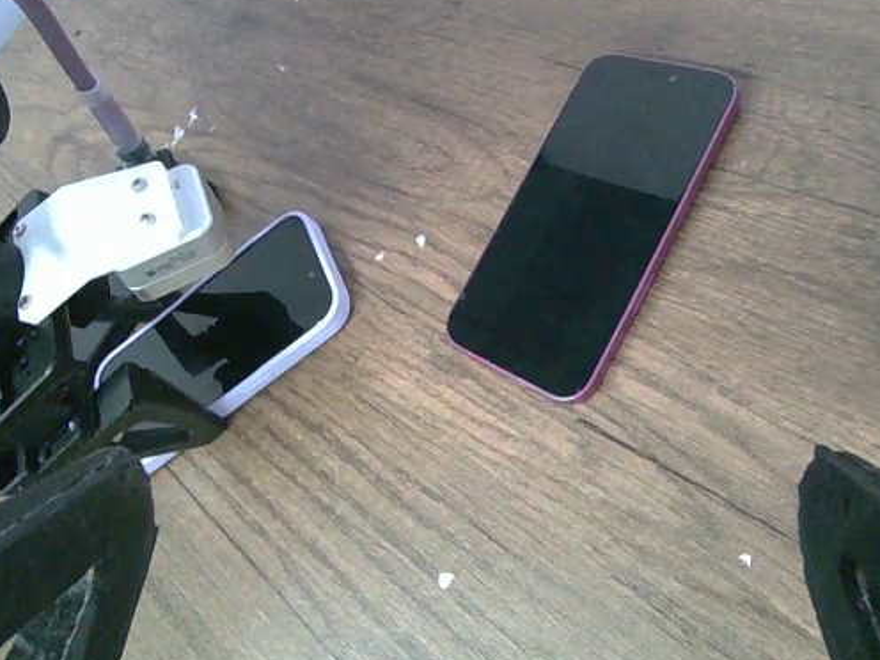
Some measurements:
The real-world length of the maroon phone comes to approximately 14.7cm.
